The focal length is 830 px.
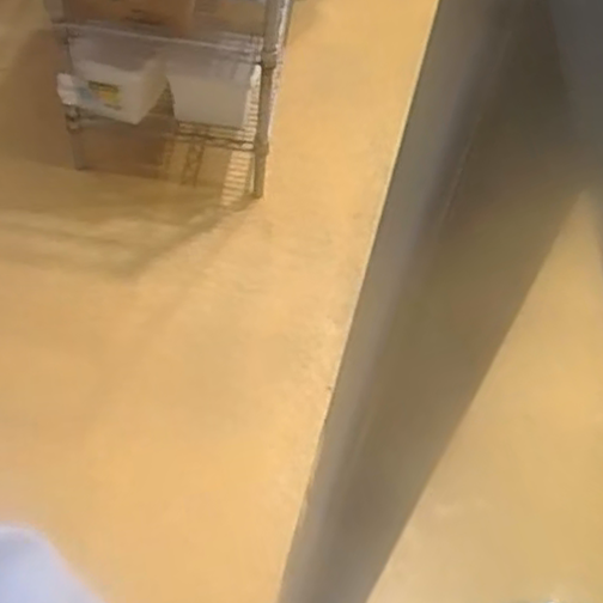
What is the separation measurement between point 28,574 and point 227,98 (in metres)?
1.480

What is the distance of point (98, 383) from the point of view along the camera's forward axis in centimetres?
165.2

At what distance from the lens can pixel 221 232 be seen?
73.44 inches

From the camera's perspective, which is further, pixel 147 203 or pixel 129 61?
pixel 147 203

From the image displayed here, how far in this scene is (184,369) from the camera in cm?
167.2

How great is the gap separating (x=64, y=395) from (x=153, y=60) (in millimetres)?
705

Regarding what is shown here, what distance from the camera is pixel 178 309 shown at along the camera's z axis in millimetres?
1764

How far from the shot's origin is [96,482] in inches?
58.95

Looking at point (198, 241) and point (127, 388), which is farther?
point (198, 241)

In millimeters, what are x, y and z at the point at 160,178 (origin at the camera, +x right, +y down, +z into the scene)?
(-336, -292, 1948)

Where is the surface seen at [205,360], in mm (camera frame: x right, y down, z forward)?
(-195, 118, 1686)

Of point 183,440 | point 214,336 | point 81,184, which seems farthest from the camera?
point 81,184

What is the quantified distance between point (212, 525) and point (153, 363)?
38.0 centimetres

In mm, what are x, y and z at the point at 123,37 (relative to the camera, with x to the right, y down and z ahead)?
(-361, -535, 1621)

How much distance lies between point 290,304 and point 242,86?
47.1 cm

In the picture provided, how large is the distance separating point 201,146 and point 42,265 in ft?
1.477

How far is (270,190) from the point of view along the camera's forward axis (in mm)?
2106

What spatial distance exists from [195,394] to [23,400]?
331 millimetres

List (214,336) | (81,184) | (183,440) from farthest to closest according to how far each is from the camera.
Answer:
(81,184) > (214,336) > (183,440)

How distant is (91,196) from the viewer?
188.9 centimetres

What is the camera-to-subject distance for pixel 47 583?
398 mm

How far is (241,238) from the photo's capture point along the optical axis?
1851 millimetres
